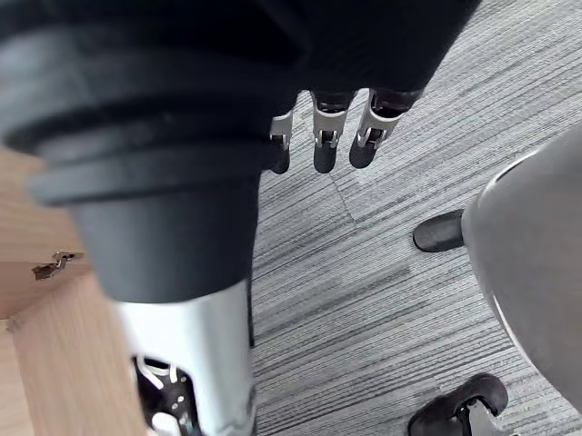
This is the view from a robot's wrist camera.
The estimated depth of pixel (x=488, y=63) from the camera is 539 millimeters.
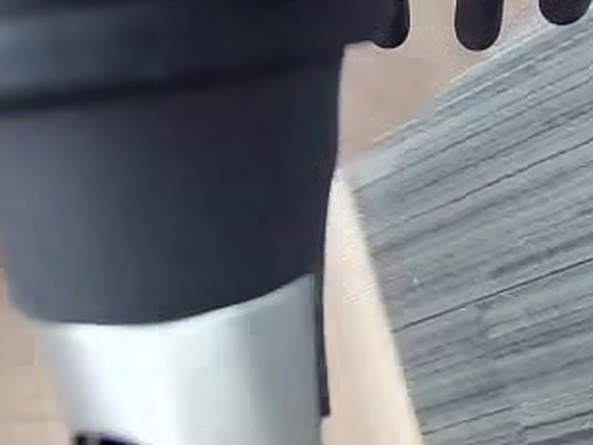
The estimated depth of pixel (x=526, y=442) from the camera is 584 millimeters.
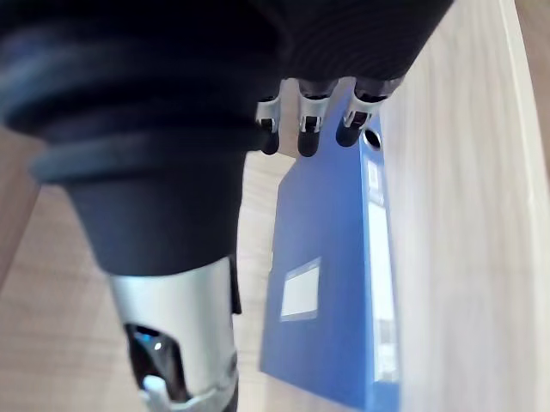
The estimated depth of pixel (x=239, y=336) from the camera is 390 millimeters.
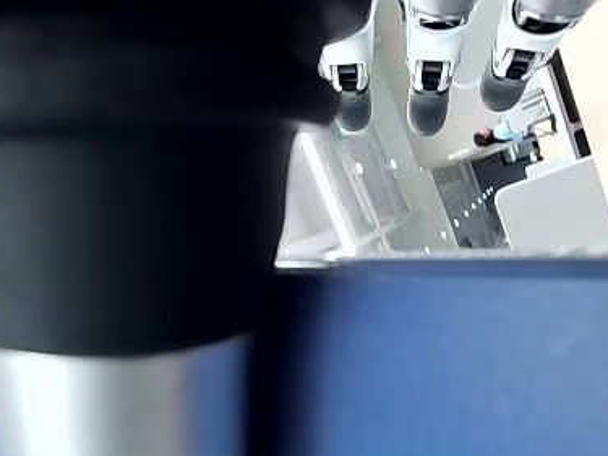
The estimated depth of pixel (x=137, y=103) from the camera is 49 millimeters.
